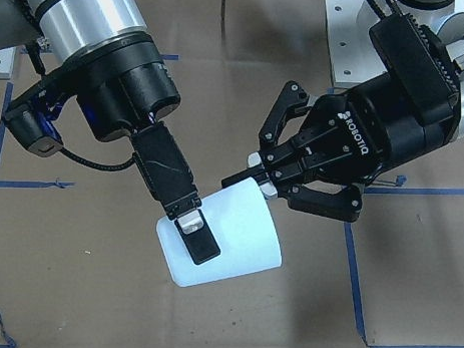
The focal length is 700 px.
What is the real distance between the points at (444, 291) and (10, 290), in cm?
55.8
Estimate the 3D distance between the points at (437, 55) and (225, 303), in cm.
47.3
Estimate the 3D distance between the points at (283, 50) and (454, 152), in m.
0.308
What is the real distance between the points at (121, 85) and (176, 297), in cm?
41.5
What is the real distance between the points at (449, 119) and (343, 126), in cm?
8.3
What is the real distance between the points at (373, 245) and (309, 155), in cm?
41.0
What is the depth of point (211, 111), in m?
1.042
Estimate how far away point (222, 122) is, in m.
1.036
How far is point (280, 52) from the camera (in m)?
1.100
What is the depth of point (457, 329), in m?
0.887
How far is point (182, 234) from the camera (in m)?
0.518
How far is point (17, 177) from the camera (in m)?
0.972
